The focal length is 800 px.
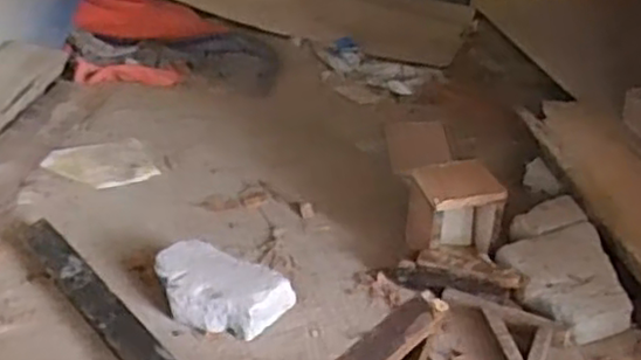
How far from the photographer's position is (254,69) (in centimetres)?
199.9

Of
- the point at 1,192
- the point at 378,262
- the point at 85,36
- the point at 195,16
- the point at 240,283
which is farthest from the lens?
the point at 195,16

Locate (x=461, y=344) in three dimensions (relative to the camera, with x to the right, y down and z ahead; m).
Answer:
(0.212, 0.247, 1.188)

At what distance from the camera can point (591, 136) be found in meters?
1.59

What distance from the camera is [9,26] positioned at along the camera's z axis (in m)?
1.99

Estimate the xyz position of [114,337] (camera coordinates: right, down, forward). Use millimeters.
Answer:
(-293, 223, 1147)

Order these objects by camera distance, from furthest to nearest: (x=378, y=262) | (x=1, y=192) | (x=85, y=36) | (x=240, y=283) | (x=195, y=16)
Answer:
(x=195, y=16)
(x=85, y=36)
(x=1, y=192)
(x=378, y=262)
(x=240, y=283)

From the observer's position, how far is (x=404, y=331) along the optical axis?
0.64 metres

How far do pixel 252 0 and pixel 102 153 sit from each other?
0.76 meters

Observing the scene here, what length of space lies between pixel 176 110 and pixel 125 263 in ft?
1.88

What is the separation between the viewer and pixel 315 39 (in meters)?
2.07

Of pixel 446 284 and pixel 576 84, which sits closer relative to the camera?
pixel 446 284

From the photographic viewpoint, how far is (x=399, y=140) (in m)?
1.68

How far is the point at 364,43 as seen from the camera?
6.761 ft

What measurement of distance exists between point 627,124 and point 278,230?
0.72 meters

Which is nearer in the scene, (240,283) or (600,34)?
(240,283)

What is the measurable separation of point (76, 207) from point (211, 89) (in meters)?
0.55

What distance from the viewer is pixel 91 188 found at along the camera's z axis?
1.55m

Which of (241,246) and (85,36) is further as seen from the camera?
(85,36)

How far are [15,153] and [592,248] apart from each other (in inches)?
43.82

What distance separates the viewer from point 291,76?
1.96 metres

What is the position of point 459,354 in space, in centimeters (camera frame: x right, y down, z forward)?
(20.5, 25.9, 117.3)

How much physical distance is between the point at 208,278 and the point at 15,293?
0.33 meters
